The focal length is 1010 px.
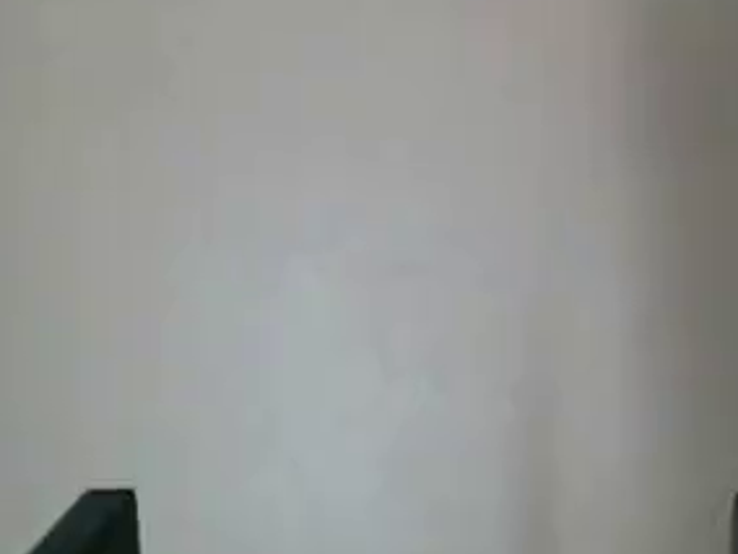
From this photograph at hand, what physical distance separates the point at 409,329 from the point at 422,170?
0.102m

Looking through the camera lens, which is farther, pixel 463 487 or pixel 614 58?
pixel 463 487

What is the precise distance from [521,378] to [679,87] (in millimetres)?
212

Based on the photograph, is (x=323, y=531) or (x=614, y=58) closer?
(x=614, y=58)

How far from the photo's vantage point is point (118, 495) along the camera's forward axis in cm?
14.7

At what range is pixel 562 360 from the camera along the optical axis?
645mm

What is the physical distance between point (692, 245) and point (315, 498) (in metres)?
0.292

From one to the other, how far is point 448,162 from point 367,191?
55 millimetres

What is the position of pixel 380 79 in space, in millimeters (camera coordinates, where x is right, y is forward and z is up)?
(8, 643, 127)

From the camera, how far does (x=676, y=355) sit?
2.080 feet

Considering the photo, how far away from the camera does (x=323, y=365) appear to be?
667mm

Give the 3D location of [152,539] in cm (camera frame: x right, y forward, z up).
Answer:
(-13.8, 69.4, -16.9)

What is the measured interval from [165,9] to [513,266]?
27.9 cm

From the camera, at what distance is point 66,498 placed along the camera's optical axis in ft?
2.295

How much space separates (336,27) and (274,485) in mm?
298

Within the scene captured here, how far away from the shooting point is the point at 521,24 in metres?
0.627

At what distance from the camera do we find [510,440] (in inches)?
25.78

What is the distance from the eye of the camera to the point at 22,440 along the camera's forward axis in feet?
2.297

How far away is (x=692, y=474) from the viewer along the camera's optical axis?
64.0 cm

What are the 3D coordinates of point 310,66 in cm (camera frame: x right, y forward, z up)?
(-3.7, 64.9, 13.6)
